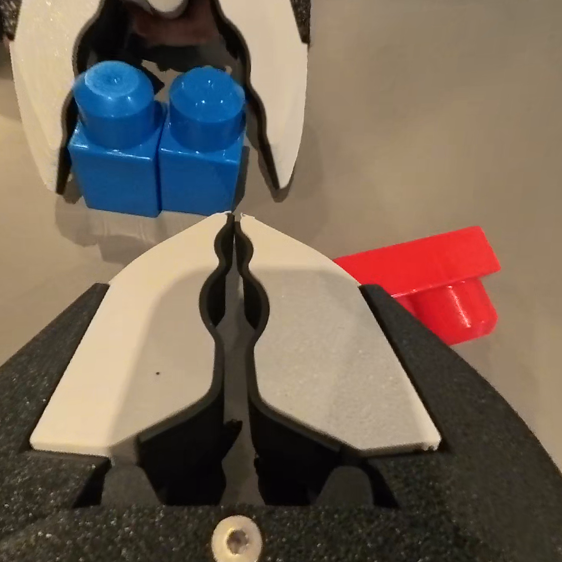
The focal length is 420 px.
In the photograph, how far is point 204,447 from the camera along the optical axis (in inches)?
2.89

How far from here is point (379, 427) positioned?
0.226 ft

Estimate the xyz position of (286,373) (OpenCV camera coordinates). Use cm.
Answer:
(0.0, 1.6, 7.6)

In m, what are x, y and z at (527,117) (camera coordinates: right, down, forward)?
(0.144, -0.098, 0.262)

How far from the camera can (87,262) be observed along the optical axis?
6.54 inches

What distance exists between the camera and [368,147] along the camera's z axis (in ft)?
0.743

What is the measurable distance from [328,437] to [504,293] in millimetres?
165

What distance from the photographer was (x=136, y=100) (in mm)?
135

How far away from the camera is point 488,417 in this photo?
7.2cm

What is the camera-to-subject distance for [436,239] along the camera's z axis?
0.166m

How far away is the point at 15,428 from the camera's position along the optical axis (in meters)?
0.063

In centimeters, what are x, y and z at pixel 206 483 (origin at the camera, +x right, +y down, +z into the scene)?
(-2.6, 6.7, 14.4)

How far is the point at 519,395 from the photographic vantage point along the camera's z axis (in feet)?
0.599
